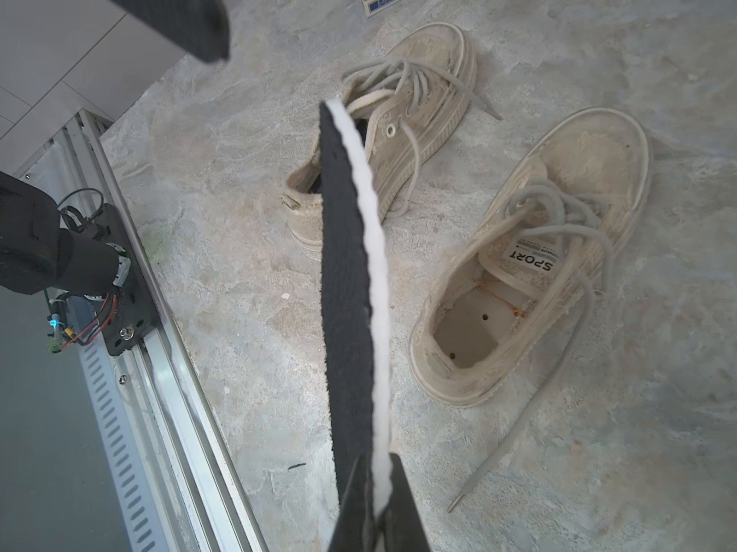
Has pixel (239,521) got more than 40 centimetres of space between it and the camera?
No

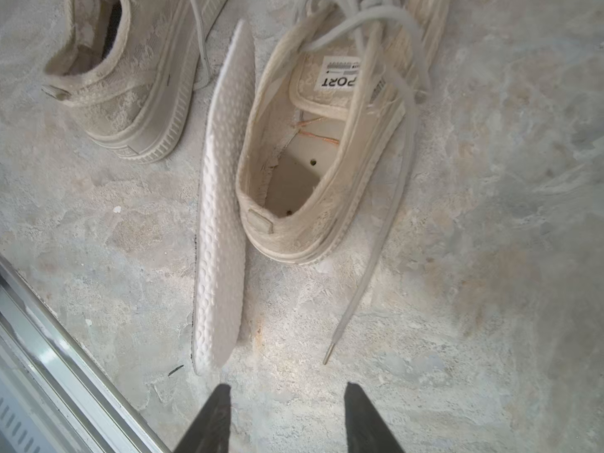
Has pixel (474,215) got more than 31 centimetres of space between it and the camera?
No

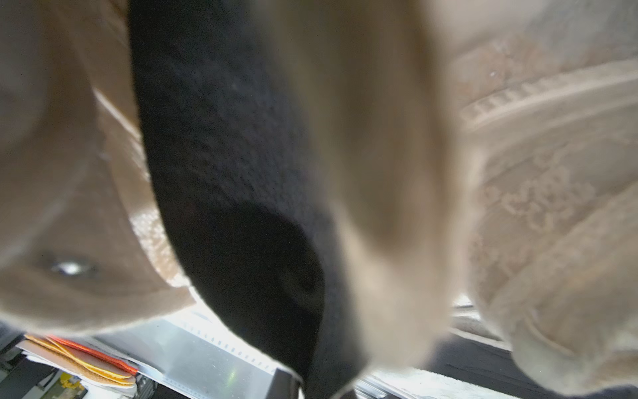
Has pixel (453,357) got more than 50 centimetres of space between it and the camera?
No

